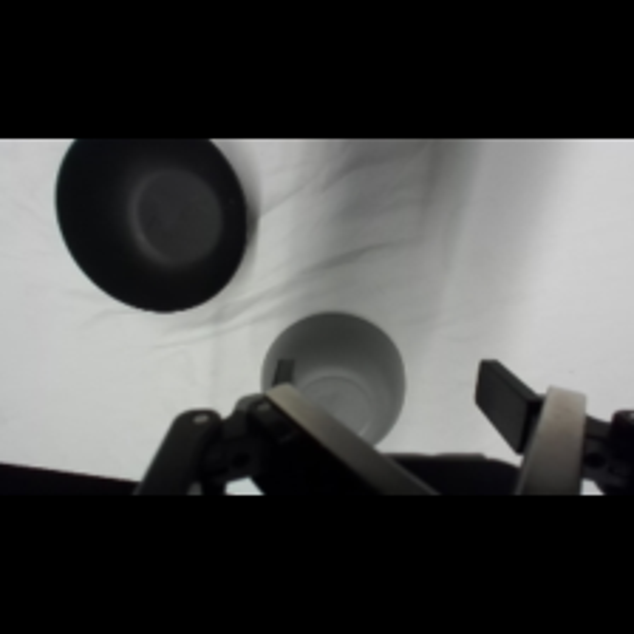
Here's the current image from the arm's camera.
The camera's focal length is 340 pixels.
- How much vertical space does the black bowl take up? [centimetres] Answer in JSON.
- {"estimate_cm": 5.3}
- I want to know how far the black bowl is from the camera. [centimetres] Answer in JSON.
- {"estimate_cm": 37.2}
